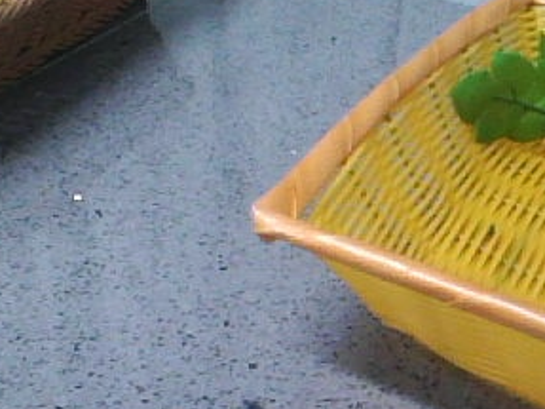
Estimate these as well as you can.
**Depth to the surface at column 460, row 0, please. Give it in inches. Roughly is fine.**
27 in.

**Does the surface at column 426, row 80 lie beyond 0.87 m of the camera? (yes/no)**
No.

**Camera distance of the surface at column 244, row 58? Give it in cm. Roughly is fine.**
58 cm.

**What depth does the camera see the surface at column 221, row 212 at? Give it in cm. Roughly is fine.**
44 cm.

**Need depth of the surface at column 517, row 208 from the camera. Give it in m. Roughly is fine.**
0.43 m.

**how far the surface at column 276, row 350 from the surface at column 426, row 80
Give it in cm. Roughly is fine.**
15 cm.

